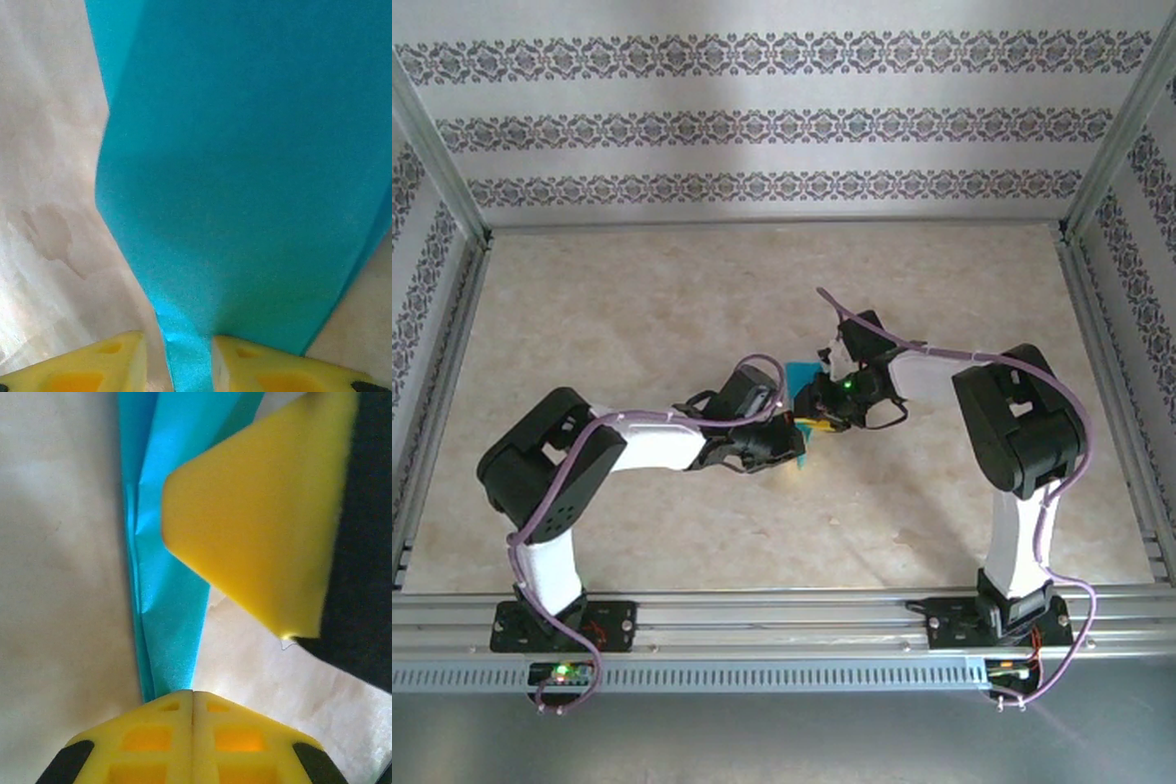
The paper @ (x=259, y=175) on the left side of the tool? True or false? False.
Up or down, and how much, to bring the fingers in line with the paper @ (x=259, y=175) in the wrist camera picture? 2.0 inches up.
